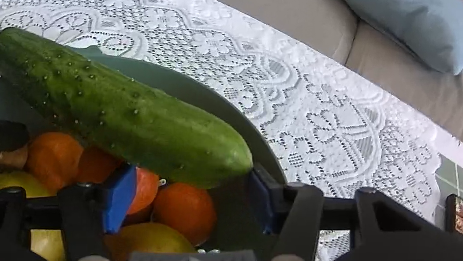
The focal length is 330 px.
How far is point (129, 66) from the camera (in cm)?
21.7
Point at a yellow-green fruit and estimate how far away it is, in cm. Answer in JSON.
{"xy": [46, 242], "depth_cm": 14.0}
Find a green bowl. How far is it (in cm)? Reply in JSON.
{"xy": [237, 230], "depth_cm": 18.3}
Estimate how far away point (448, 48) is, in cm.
42.9
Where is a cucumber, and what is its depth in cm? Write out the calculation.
Position in the image: (119, 114)
Edges: (101, 148), (133, 80)
Size in pixels = sqrt((133 - 101)^2 + (148 - 80)^2) = 75 px
Actual size: about 3.0 cm
Distance = focal length * actual size / size in pixels = 330 * 3.0 / 75 = 13.2 cm
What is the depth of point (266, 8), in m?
0.53
